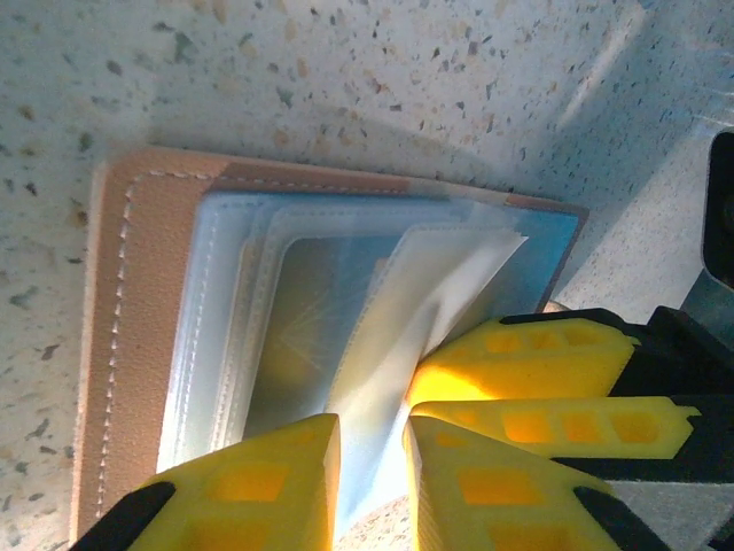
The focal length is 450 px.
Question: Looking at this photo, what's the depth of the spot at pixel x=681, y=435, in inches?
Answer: 3.7 inches.

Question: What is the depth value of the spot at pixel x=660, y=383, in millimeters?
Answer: About 128 millimeters from the camera.

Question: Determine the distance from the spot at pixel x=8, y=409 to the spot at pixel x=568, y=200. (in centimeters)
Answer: The distance is about 16.9 centimeters.

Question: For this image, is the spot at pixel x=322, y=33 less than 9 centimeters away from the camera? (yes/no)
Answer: Yes.

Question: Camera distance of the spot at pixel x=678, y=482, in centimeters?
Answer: Roughly 8.5 centimeters.

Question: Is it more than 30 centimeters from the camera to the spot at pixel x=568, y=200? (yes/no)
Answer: No.

